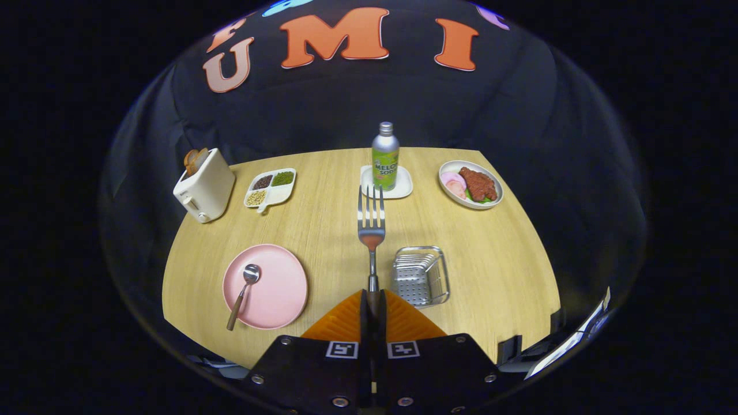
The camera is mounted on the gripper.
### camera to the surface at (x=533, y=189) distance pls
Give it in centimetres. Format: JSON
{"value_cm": 65.9}

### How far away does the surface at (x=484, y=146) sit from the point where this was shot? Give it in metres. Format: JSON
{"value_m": 0.706}

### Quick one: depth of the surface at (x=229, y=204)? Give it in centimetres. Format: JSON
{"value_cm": 48.1}

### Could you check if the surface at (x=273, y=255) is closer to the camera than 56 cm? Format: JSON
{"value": true}

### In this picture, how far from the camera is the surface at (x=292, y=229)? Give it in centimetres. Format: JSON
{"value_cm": 42.5}

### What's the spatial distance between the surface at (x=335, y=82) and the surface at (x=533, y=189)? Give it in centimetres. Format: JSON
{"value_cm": 98.6}

